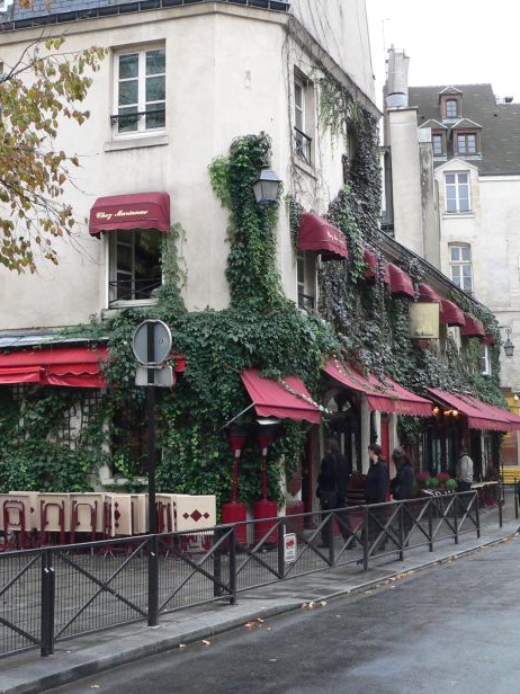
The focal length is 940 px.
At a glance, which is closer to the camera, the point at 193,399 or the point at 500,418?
the point at 193,399

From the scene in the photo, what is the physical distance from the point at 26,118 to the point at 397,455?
28.9 ft

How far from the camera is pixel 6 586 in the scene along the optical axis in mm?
7225

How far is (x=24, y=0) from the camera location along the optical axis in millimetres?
11120

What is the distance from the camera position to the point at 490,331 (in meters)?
33.8

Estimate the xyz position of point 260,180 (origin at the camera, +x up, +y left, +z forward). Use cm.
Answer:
(263, -1, 1488)

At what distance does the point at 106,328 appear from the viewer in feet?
50.4

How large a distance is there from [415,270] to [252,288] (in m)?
10.6

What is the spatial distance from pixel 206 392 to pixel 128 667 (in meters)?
7.31

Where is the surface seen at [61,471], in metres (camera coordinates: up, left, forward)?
(-2.02, 3.22, 15.25)

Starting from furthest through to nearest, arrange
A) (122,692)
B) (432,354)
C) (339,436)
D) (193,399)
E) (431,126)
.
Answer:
(431,126) > (432,354) > (339,436) > (193,399) > (122,692)

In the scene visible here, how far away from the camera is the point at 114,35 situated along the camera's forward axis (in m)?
16.3

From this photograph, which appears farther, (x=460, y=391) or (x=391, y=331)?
(x=460, y=391)

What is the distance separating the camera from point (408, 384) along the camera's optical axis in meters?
22.4

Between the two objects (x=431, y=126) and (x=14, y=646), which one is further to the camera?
(x=431, y=126)

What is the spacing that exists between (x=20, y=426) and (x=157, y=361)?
7.25 meters

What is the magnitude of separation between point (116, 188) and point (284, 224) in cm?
290

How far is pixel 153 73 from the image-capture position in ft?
53.1

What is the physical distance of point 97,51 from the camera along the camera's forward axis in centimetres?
1150

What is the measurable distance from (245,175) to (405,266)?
10089 mm

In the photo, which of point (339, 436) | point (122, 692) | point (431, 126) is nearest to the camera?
point (122, 692)

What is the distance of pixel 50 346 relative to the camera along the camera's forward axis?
15.4 meters

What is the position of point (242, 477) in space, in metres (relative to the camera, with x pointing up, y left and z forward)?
(-2.06, 0.28, 14.92)
